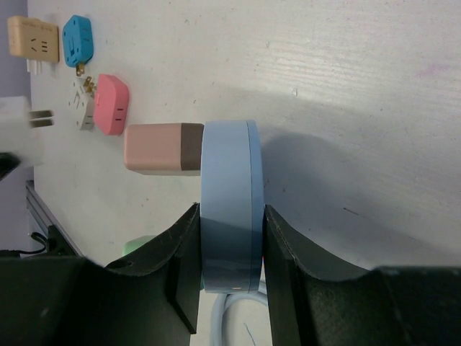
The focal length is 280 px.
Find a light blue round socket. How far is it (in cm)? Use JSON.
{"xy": [229, 234], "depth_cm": 12.3}
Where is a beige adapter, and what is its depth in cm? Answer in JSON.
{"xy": [32, 37], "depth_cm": 42.9}
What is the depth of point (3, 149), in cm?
22.0
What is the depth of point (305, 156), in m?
0.184
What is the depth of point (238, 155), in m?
0.130
